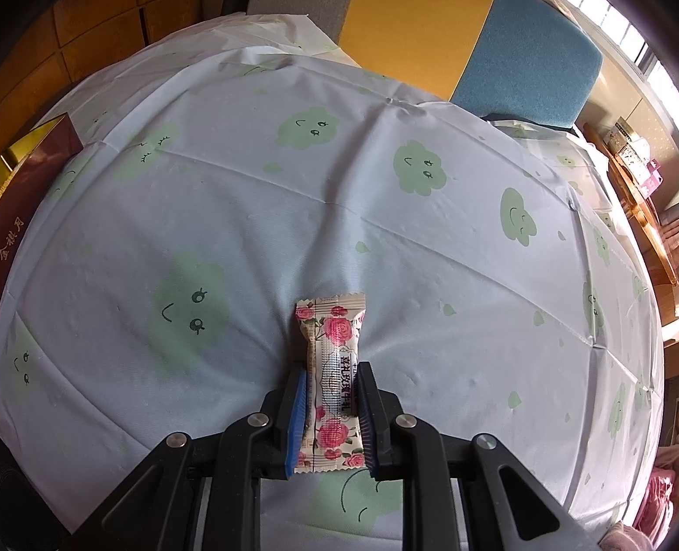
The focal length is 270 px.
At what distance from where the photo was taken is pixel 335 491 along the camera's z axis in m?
0.09

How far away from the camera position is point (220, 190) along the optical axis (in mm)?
153

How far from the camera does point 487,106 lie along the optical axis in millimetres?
591

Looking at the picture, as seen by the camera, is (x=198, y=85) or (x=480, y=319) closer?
(x=480, y=319)

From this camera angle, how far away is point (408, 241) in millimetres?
161

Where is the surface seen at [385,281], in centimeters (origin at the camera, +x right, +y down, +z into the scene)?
(2.5, 0.3, 14.6)

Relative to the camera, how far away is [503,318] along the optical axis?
151 millimetres

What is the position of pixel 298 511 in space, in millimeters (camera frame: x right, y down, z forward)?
(-18, 108, 86)

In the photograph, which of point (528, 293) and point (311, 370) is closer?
point (311, 370)

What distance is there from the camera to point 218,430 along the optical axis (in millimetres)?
98

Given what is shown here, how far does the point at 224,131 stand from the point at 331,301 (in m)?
0.16

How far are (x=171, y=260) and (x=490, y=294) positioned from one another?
0.641 feet

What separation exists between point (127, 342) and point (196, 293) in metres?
0.05

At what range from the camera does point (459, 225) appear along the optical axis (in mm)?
176

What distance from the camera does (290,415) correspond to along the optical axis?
0.08 m

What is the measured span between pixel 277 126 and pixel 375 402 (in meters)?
0.20

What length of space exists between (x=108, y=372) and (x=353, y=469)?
135mm

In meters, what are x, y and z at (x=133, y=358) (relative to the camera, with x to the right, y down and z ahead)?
(-0.105, 0.040, 0.102)

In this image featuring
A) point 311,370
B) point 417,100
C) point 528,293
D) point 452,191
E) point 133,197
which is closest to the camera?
point 311,370

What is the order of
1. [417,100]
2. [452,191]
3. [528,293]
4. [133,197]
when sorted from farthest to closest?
[417,100], [452,191], [528,293], [133,197]

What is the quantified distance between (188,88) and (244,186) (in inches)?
7.49

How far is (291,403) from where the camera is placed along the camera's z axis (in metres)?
0.08

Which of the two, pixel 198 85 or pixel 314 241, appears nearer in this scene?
pixel 314 241
